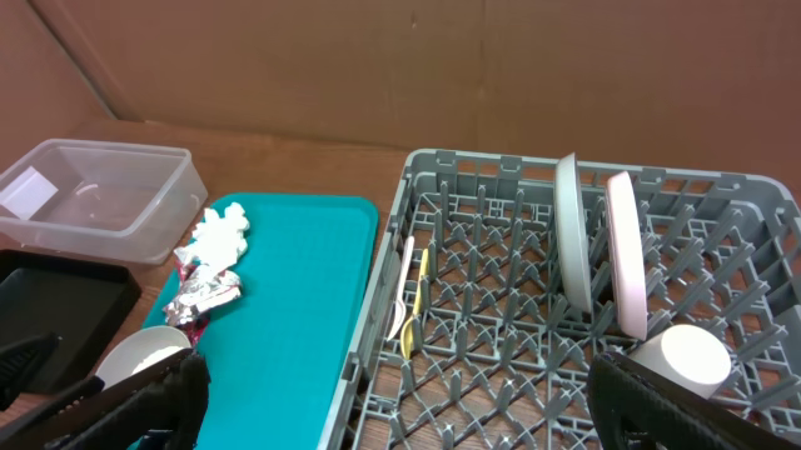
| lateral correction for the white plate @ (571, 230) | right |
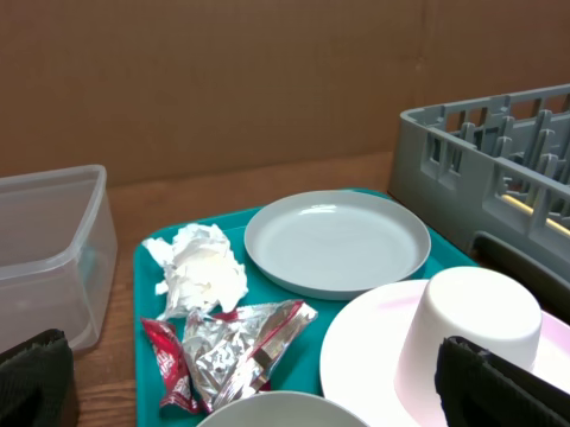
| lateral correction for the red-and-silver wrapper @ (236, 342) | left |
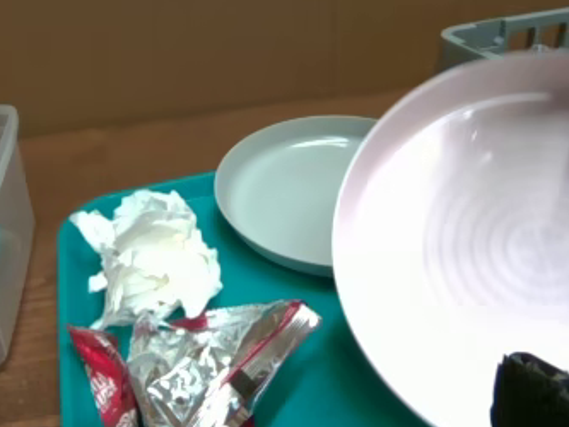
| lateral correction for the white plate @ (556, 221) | right |
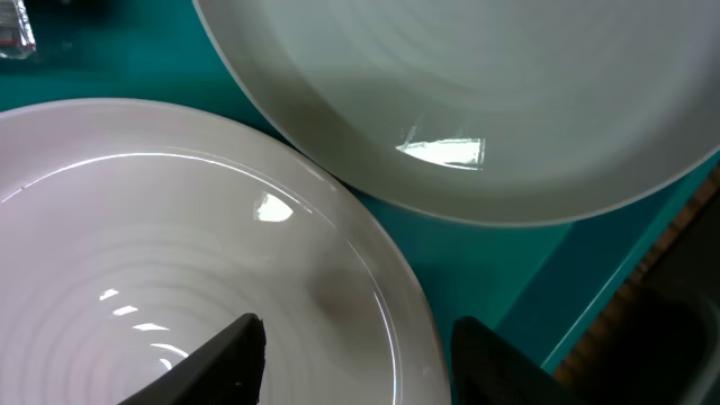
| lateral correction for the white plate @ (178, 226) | left |
